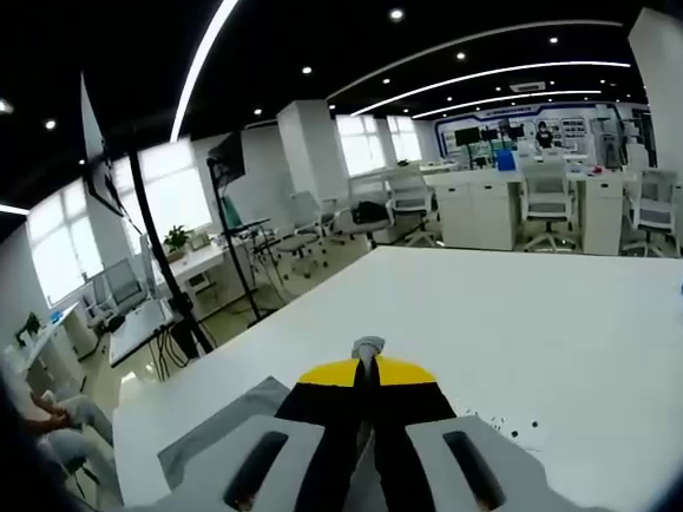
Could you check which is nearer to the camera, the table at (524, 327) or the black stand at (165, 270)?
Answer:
the table
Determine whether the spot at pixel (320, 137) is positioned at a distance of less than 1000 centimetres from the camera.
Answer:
yes
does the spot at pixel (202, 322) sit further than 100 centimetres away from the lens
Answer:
yes
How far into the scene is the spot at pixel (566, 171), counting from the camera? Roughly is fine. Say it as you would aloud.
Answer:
one hundred forty-five centimetres
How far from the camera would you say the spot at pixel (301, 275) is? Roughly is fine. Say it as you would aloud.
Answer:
three hundred fourteen centimetres
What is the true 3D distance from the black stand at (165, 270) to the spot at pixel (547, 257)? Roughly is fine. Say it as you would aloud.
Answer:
one hundred twenty centimetres
